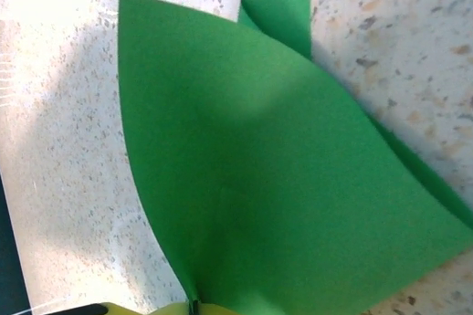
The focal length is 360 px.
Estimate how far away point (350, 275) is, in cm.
7.9
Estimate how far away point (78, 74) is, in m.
0.214
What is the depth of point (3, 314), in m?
0.693
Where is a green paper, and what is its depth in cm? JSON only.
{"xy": [289, 218], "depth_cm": 8.6}
